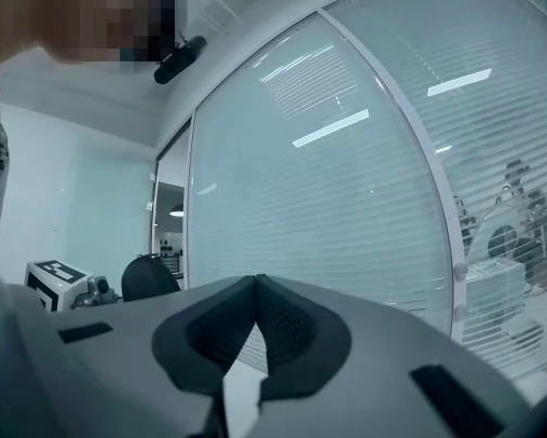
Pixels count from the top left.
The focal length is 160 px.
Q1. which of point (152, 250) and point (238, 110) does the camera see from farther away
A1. point (152, 250)

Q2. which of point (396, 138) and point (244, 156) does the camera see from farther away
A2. point (244, 156)

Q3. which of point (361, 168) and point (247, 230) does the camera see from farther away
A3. point (247, 230)

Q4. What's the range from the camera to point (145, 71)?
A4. 46.9 in

